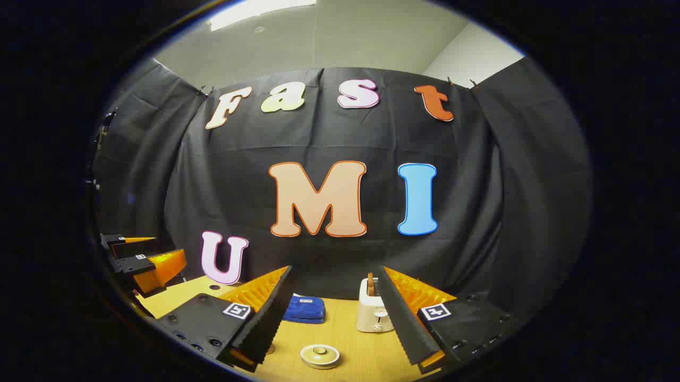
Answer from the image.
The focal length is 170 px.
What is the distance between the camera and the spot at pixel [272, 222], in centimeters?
approx. 63.7 cm
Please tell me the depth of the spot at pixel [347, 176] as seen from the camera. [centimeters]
approx. 64.0 cm
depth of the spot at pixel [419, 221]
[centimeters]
approx. 58.1 cm
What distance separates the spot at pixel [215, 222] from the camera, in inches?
approx. 26.3 in
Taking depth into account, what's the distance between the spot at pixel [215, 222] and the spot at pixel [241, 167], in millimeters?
approx. 341 mm
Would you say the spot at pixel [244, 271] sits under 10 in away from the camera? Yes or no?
no
